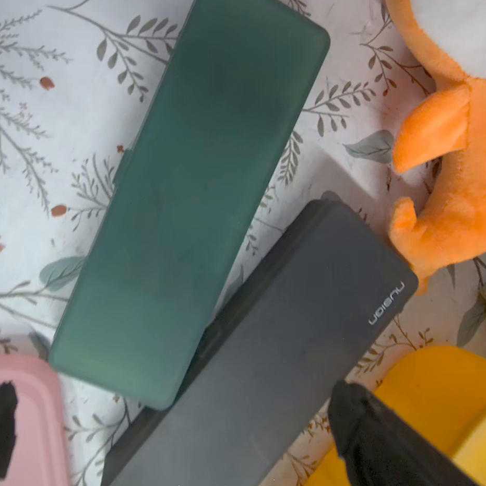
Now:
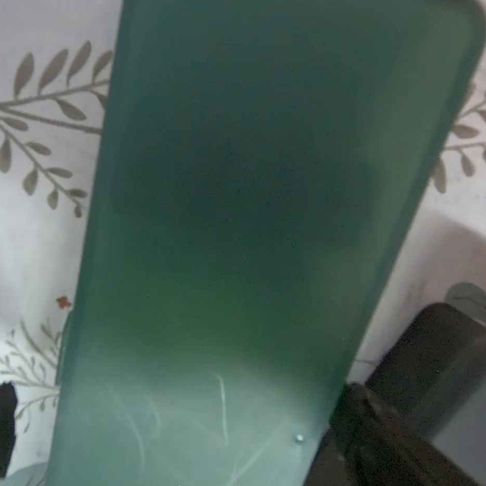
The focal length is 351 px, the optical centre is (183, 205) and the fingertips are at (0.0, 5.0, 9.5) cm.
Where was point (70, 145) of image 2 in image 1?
[146, 63]
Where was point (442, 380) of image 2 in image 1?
[312, 224]
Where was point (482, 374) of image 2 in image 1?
[330, 216]
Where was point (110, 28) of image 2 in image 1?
[178, 15]
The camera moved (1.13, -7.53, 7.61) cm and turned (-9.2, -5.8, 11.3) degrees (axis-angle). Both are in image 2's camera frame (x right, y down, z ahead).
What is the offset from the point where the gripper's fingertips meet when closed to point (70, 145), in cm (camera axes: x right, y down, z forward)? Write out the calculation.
In image 1: (146, 63)
Lens distortion: small, but non-square pixels can throw off triangulation
Estimated depth ≈ 8.6 cm
Right of the camera = (x - centre x) · depth / focal length = (70 - 183) · 8.6 / 351 = -2.8 cm
Down from the camera = (y - centre y) · depth / focal length = (145 - 205) · 8.6 / 351 = -1.5 cm
Offset = (right, down, depth) - fingertips = (-2.8, -1.5, 8.6) - (0.0, 5.0, 9.5) = (-2.8, -6.5, -0.9) cm
Would closing now pinch that exact spot? no
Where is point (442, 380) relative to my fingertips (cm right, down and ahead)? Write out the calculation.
In image 1: (312, 224)
Lens distortion: small
With the camera's turn undone = (312, 224) rotated by (9.2, 5.8, -11.3) degrees = (351, 137)
Shift in y = 137 - 380 = -243 px
Pixels from centre = 137 - 205 = -68 px
Depth = (focal length · move down - pixels from centre · move ahead) / shift = (351 · (-7.53) - (-68) · 7.61) / (-243) = (-2643.03 - (-517.48)) / (-243) = -2125.55 / (-243) = 8.7 cm
Right of the camera ≈ 6.5 cm
Down from the camera ≈ 4.1 cm
Offset = (right, down, depth) - fingertips = (6.5, 4.1, 8.7) - (0.0, 5.0, 9.5) = (6.5, -0.9, -0.8) cm
Would closing now pinch that exact spot? no
